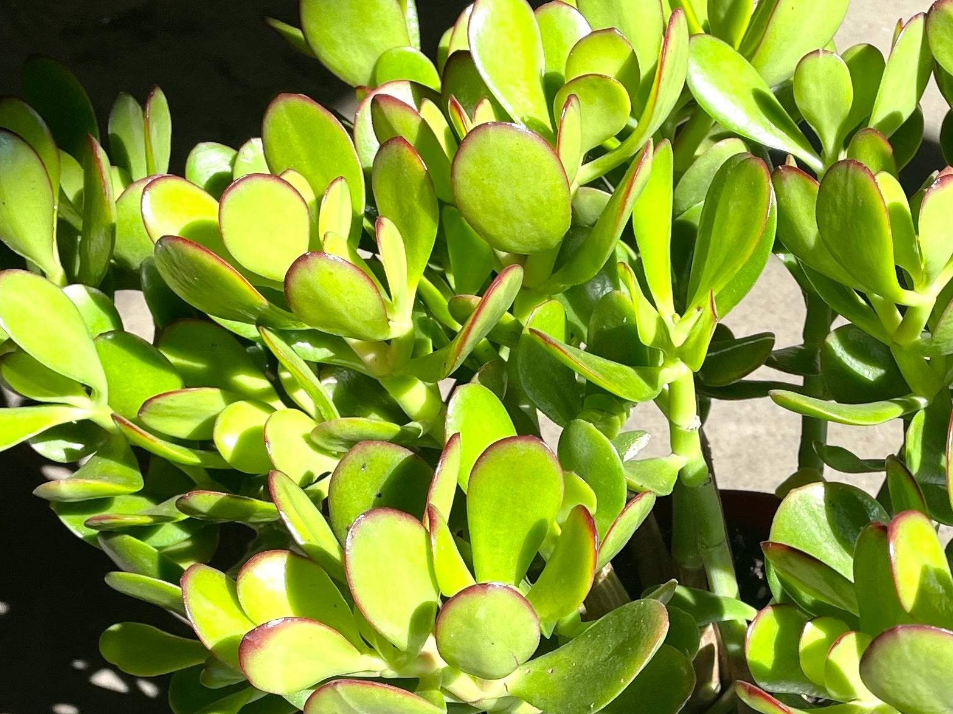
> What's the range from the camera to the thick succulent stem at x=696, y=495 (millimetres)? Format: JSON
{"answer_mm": 800}
